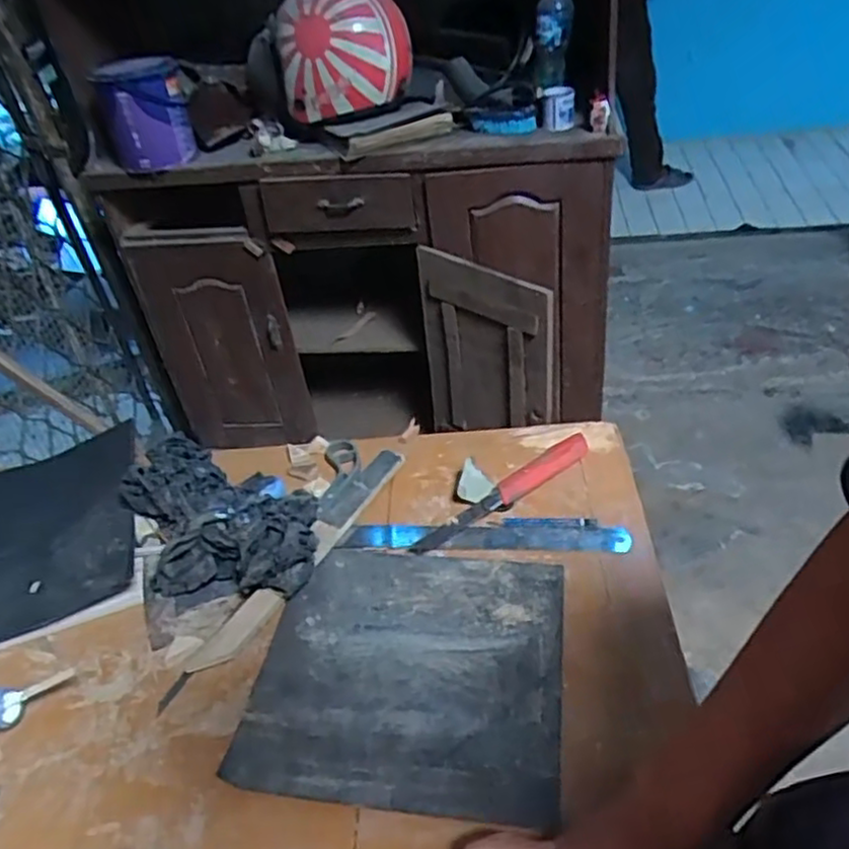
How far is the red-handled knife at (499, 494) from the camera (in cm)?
70.2
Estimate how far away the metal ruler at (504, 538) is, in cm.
67.1
